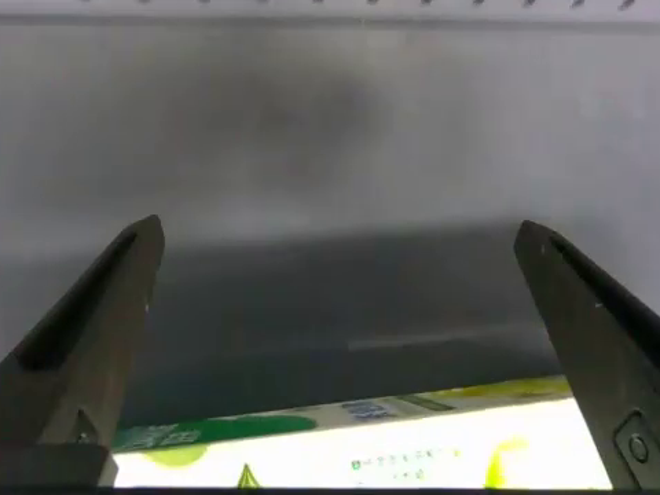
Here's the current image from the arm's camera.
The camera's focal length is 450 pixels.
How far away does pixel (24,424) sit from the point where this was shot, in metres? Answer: 0.07 m
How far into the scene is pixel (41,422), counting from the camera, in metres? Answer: 0.07 m
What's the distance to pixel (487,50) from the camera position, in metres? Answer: 0.26 m
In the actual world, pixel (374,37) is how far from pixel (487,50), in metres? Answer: 0.06 m
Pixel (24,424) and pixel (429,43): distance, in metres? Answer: 0.25 m
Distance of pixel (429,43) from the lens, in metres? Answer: 0.25 m
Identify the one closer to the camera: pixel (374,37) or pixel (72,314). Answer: pixel (72,314)
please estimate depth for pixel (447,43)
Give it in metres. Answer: 0.25 m
